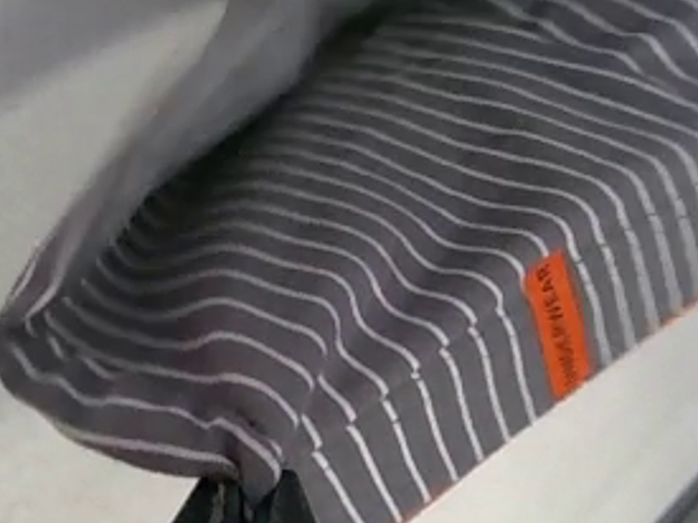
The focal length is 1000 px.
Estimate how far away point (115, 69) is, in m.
0.26
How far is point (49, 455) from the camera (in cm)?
28.5
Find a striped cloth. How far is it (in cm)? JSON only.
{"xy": [579, 26], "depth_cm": 21.0}
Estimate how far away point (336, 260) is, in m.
0.17
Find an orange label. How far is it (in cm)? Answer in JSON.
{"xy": [549, 293], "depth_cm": 17.8}
